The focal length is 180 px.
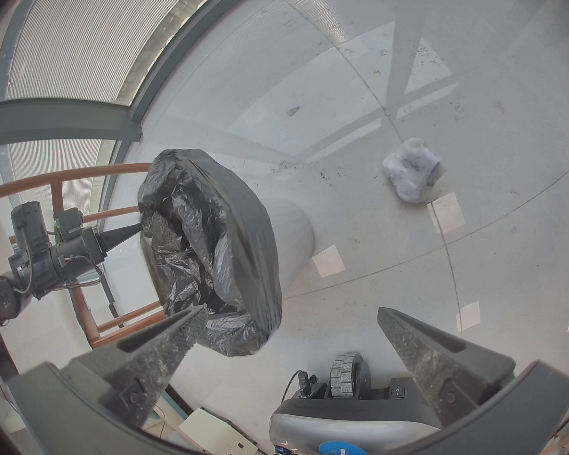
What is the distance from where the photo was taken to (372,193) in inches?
12.64

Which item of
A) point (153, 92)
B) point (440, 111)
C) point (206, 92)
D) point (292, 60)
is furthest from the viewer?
point (153, 92)

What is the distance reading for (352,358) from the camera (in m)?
0.355

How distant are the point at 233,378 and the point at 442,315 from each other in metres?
0.903

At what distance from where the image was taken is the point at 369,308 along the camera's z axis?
366 millimetres

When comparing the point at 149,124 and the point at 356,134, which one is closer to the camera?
the point at 356,134

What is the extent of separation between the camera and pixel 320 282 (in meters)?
0.408

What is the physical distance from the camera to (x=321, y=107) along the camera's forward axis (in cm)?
32.5

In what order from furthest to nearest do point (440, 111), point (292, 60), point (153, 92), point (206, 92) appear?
1. point (153, 92)
2. point (206, 92)
3. point (292, 60)
4. point (440, 111)

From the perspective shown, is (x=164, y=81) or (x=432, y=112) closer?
(x=432, y=112)

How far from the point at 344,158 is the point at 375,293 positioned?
301 millimetres

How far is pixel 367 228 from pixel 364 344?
0.308 m

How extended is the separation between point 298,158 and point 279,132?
0.245ft

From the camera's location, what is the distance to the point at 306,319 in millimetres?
448

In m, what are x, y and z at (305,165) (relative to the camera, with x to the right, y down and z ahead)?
(0.045, -0.134, 0.369)

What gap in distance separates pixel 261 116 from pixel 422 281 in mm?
519

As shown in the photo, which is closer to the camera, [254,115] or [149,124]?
[254,115]

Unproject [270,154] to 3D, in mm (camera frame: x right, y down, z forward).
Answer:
(-35, -169, 396)

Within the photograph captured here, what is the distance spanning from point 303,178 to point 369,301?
318 mm

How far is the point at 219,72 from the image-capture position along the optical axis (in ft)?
1.350

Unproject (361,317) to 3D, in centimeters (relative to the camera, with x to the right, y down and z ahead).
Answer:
(18.4, 21.8, 37.7)

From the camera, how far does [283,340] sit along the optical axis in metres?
0.501

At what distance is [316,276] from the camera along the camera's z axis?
0.411 metres
